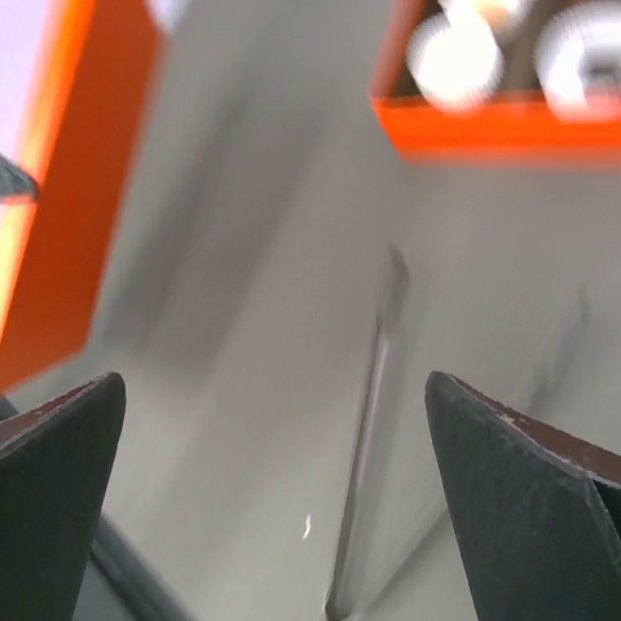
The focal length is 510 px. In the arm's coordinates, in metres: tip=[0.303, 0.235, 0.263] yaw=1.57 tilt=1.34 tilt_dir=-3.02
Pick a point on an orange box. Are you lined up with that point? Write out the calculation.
Orange box: at (515, 126)
Spot straight below the gripper: (449, 477)
Error right in the image ≈ 0.090 m
Error up in the image ≈ 0.231 m
Image right, in the arm's axes = (cos(yaw), sin(yaw)) = (cos(1.57), sin(1.57)) = (0.001, 1.000)
Image up, in the arm's axes = (-sin(yaw), cos(yaw)) = (-1.000, 0.001)
Move = error right × image right + error up × image up = 0.090 × (0.001, 1.000) + 0.231 × (-1.000, 0.001) = (-0.231, 0.090) m
New position = tip + move = (0.303, 0.235) + (-0.231, 0.090) = (0.072, 0.325) m
Distance to move = √((-0.231)² + 0.090²) = 0.248 m
Lined up (within 0.02 m)? 0.248 ≥ 0.02, so no
